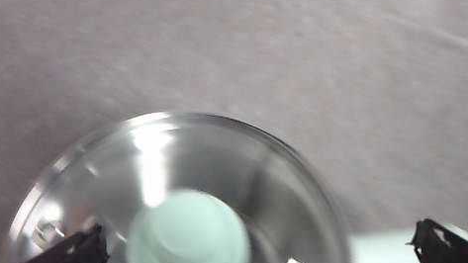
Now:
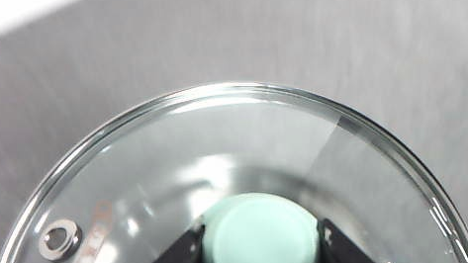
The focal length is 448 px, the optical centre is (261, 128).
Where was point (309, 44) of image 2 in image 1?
[258, 8]
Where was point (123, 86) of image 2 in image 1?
[64, 54]
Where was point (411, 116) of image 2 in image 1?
[360, 76]
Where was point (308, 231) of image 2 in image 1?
moved
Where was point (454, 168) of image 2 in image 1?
[402, 125]
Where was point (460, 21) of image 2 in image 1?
out of view
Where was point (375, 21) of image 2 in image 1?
out of view
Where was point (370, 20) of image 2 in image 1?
out of view
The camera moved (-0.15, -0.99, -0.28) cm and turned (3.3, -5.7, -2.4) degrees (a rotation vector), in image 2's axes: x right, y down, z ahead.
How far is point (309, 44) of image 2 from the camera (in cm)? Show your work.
Match in image 1: (258, 8)
Lens distortion: small
Corrected for the turn = (258, 8) rotated by (-3.3, 5.7, 2.4) degrees = (307, 36)
Shift in y = 36 - 44 = -8 px, too small to triangulate
Estimated depth: about 51.5 cm
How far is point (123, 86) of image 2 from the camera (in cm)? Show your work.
Match in image 1: (64, 54)
Lens distortion: small
Corrected for the turn = (64, 54) rotated by (-3.3, 5.7, 2.4) degrees = (119, 76)
Shift in y = 76 - 86 = -10 px
Pixels from centre = 76 - 128 = -52 px
Depth = (focal length * move down - pixels from centre * move ahead) / shift = (448 * (-0.99) - (-52) * (-0.28)) / (-10) = (-443.52 - 14.56) / (-10) = -458.08 / (-10) = 45.8 cm
